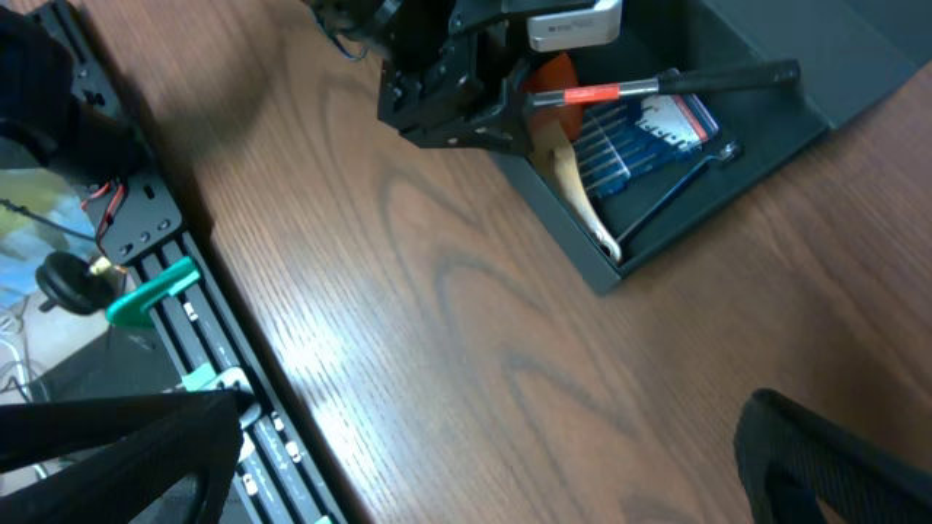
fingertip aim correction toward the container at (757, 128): Right 230 mm, then up 12 mm.
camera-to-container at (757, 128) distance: 367 mm.
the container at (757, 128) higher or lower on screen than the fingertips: Higher.
